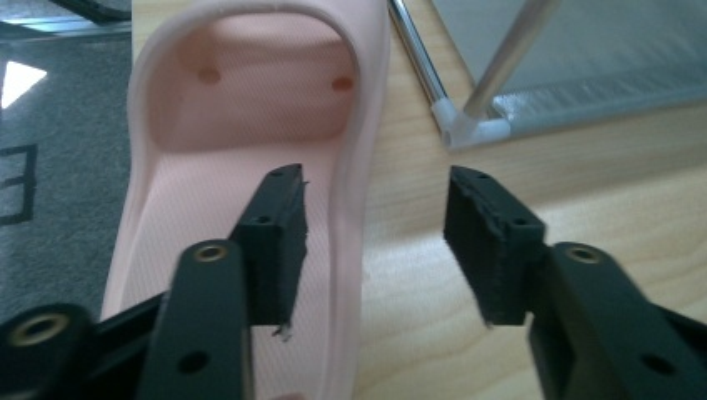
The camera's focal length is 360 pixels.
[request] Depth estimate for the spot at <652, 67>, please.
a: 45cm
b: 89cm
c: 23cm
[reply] c
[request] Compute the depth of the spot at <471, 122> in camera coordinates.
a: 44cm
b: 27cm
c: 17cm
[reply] c
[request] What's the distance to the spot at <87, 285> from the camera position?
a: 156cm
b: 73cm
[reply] b
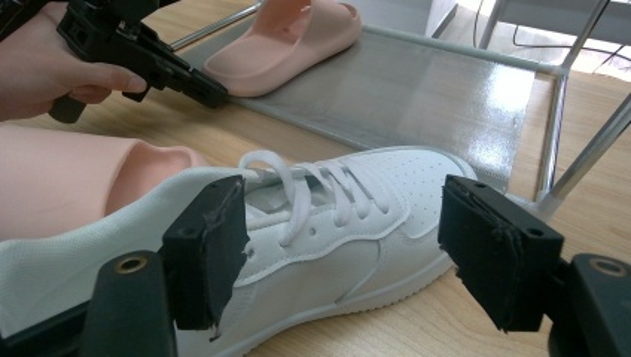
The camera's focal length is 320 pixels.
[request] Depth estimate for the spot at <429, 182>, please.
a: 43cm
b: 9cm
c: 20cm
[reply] c
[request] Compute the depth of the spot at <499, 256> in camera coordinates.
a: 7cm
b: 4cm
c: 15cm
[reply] a
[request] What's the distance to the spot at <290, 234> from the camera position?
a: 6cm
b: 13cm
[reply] b
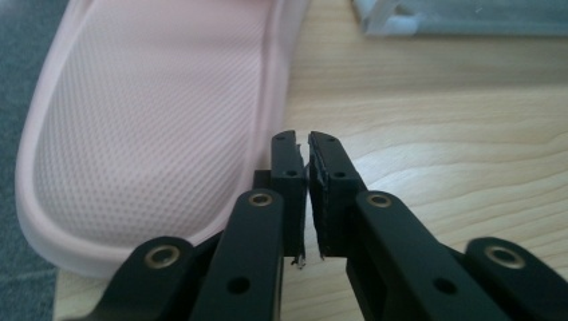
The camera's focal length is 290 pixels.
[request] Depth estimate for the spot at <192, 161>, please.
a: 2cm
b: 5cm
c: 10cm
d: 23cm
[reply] c
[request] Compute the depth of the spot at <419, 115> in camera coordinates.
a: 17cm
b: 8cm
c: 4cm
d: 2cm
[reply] a
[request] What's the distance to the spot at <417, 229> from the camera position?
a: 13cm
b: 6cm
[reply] b
